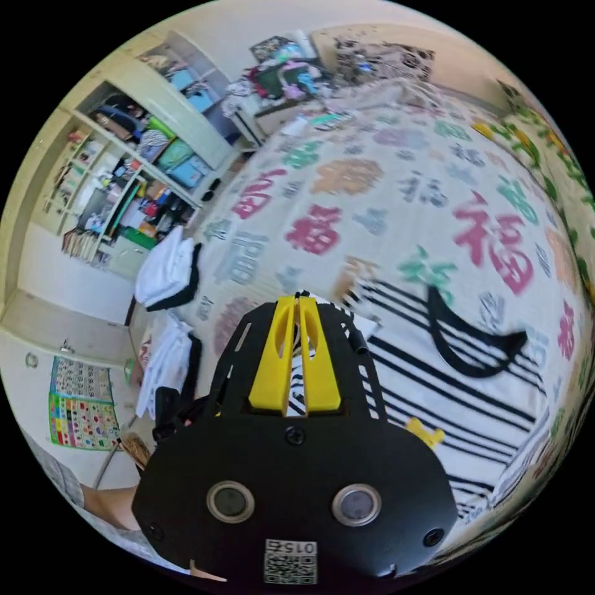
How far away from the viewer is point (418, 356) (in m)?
0.254

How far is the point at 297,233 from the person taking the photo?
0.434m

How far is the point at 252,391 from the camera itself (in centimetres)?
6.2

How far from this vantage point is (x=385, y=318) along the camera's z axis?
0.296 metres

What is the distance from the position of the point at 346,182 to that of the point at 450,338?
1.523 ft

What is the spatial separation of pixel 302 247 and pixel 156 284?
1.699 feet

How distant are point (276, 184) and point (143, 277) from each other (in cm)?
63.5

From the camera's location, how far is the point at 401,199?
1.111 ft

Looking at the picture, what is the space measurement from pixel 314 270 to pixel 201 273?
42.7 cm

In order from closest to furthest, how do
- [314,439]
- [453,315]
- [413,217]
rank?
[314,439], [453,315], [413,217]

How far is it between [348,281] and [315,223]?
0.606 ft

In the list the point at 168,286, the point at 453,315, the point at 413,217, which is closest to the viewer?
the point at 453,315

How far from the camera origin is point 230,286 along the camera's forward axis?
48.4 centimetres

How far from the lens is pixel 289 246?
16.98 inches

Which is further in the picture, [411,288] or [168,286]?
[168,286]

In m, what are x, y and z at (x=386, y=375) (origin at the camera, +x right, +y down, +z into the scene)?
(0.154, 0.127, 0.269)

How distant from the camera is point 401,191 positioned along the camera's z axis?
344mm

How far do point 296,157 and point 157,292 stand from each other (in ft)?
2.430

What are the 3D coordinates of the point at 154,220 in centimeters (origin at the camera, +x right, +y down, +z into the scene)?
(-214.0, -122.3, 188.9)

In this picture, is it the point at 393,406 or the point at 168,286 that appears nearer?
the point at 393,406

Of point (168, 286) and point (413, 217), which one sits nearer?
point (413, 217)

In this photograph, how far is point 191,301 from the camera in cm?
55.1

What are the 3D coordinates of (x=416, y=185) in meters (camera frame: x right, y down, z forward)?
(0.308, -0.307, 0.331)
